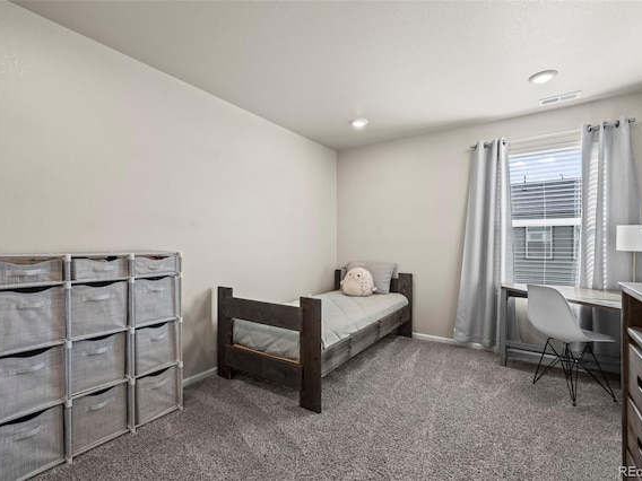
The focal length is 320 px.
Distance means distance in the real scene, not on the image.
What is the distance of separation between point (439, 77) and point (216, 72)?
1.64 metres

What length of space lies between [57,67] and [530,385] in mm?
3878

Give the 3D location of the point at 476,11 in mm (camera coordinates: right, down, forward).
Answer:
(829, -1219, 1691)

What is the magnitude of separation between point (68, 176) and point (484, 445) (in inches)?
113

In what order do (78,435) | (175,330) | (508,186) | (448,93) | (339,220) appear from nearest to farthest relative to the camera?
(78,435), (175,330), (448,93), (508,186), (339,220)

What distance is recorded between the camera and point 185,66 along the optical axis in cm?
229

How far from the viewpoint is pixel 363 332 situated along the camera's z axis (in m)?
2.75

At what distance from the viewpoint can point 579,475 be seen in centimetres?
153

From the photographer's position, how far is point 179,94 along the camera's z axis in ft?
8.21

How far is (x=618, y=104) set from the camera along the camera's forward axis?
2668mm

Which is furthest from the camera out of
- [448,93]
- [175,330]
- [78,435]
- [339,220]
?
[339,220]

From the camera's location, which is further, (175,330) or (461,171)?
(461,171)

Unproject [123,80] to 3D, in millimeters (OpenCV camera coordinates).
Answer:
(-1318, -1071, 2194)

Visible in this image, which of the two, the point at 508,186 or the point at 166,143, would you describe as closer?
the point at 166,143

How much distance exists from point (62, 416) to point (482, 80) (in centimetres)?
340

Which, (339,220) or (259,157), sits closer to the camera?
(259,157)

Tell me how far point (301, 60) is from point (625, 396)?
2.50m

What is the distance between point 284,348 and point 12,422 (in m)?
1.42

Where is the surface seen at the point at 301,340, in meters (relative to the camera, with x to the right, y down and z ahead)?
(-0.13, 0.69, 2.22)

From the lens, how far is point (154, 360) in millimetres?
2082

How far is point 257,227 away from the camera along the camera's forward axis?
317 cm

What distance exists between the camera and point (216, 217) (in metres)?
2.78

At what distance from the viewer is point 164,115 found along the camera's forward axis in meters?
2.42
